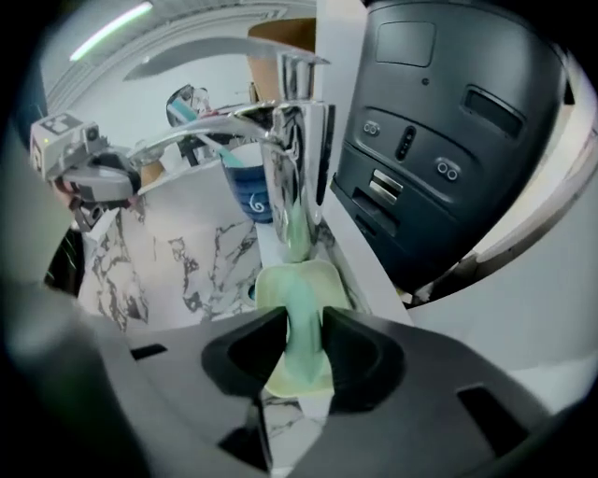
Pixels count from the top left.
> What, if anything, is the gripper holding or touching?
It appears to be holding a pale green object between its black fingertips.
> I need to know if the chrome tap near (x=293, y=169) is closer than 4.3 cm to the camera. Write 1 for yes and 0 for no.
0
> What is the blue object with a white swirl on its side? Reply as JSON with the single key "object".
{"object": "cup"}
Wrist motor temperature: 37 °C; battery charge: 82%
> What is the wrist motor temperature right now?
The wrist motor temperature is 37 °C.
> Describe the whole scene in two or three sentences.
The wide-angle view looks past a dark gripper at a shiny chrome tap, with a pale green dish and a blue cup nearby. There is a white surface with dark marble-like veins on the left, and a large dark grey panel with slots on the right. Part of a white and grey mechanical device shows at the far left, and a bright strip light is overhead.
